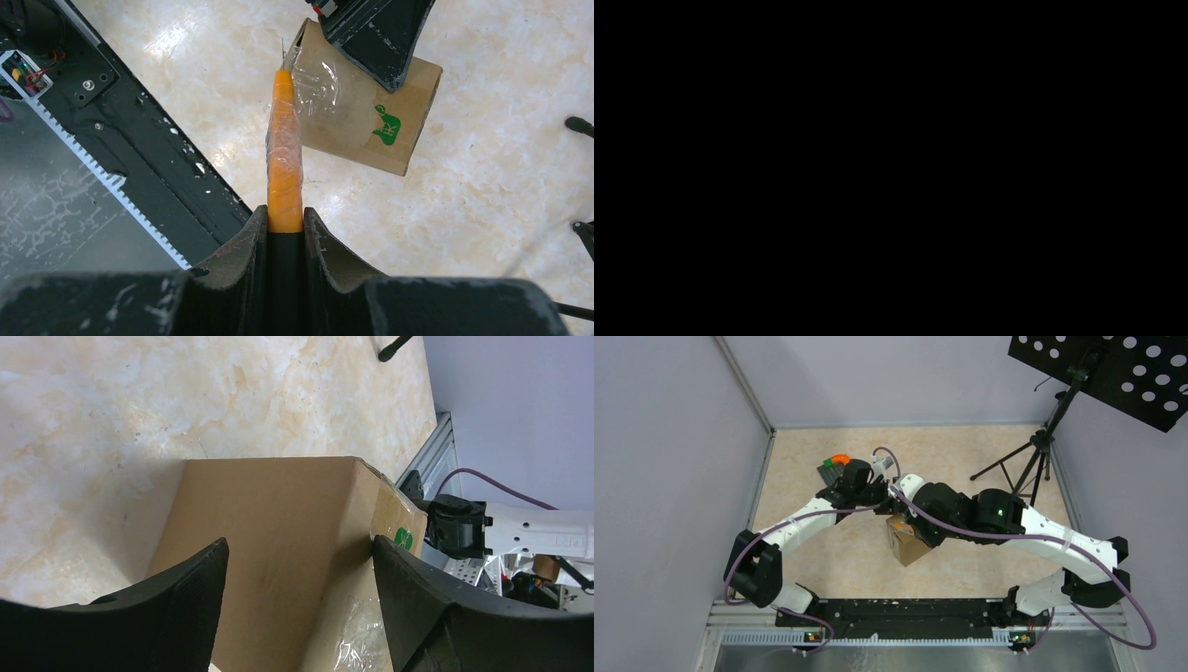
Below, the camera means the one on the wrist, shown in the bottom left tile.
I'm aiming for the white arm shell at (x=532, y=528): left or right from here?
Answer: It's right for the white arm shell at (x=532, y=528).
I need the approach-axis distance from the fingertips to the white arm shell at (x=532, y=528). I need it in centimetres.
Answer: Approx. 14.4 centimetres.
